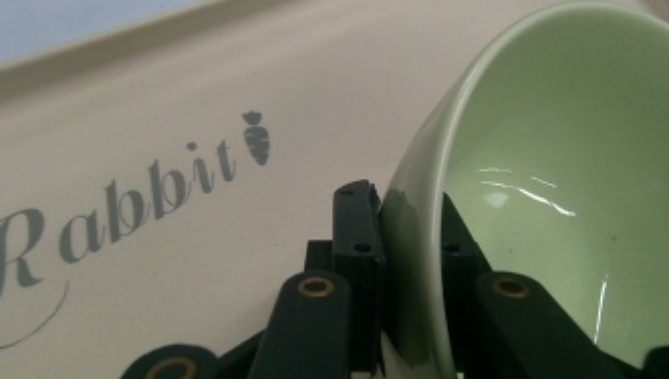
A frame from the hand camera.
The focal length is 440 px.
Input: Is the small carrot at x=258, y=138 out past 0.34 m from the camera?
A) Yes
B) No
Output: B
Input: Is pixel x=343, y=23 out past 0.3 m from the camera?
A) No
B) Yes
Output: A
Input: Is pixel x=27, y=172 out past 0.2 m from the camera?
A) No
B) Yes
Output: A
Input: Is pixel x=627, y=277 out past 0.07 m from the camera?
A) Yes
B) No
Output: A
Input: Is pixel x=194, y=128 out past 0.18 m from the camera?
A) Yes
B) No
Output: B
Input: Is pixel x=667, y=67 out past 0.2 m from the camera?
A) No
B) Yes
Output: A
